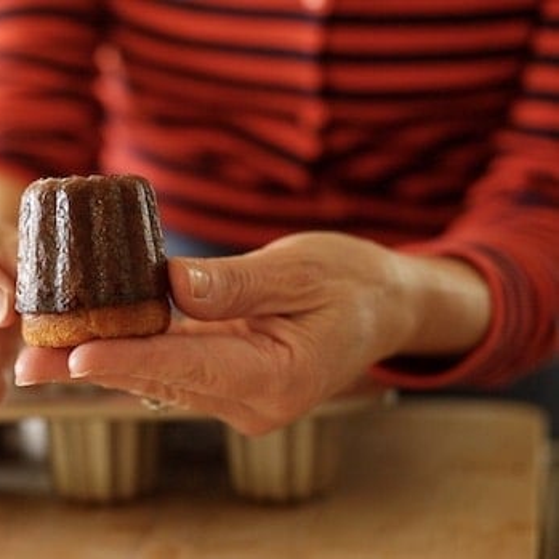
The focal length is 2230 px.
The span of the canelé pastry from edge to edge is 49 millimetres.
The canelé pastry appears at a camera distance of 740 millimetres.
